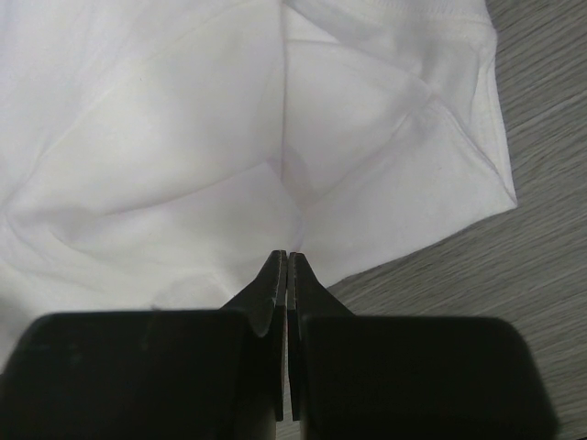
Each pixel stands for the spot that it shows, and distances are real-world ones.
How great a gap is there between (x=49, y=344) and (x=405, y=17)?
153 mm

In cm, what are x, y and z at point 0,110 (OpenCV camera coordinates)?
(-16.1, -6.0, 19.4)

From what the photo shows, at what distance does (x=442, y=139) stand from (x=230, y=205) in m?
0.097

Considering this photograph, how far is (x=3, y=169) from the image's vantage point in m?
0.199

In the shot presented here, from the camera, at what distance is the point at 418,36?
0.451ft

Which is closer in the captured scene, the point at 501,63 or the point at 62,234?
the point at 501,63

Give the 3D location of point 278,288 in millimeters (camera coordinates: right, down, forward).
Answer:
(-5, 20, 104)

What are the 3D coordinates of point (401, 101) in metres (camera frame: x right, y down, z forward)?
(0.043, -0.048, 0.145)

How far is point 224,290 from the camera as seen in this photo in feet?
0.612

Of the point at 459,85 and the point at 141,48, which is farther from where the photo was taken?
the point at 141,48

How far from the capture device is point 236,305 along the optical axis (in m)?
0.090

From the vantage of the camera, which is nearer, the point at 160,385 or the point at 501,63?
the point at 160,385

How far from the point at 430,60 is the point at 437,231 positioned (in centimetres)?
6.8

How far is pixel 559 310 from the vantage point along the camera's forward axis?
0.537 ft

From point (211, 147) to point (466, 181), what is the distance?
11.4 cm

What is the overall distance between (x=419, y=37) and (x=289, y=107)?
59 mm

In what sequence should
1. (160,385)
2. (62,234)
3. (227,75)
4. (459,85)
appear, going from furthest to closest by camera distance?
(62,234) → (227,75) → (459,85) → (160,385)

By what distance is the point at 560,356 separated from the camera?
0.168m

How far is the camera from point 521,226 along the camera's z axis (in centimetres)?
15.9

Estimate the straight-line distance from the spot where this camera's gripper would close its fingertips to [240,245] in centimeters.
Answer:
3.5

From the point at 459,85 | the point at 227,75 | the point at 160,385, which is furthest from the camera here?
the point at 227,75

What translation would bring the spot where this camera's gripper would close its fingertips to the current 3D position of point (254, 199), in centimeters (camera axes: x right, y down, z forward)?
(-1.6, -2.7, 1.9)

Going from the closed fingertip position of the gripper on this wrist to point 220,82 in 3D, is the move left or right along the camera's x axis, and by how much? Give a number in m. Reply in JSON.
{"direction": "left", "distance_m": 0.031}

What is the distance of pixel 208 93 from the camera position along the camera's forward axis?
6.57 inches

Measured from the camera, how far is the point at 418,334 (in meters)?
0.034

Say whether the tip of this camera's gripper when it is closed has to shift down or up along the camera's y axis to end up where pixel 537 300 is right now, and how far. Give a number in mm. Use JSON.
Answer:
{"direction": "down", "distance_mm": 19}
